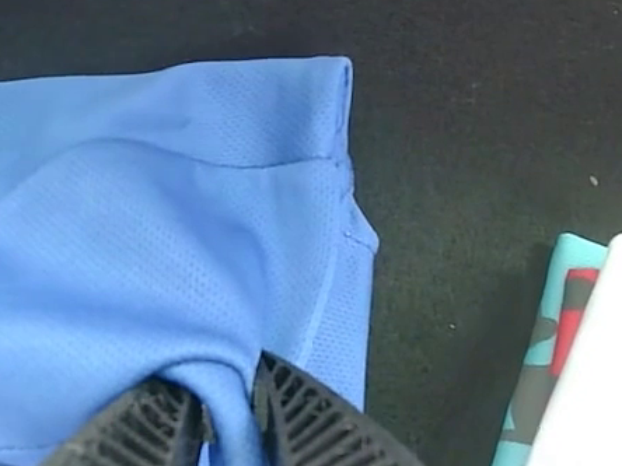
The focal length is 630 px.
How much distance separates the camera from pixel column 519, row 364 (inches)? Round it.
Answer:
7 in
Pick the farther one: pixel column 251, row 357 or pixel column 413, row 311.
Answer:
Pixel column 413, row 311
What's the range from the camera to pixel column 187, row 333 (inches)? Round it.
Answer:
5 in
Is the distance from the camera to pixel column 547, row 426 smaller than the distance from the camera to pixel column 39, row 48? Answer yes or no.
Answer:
Yes
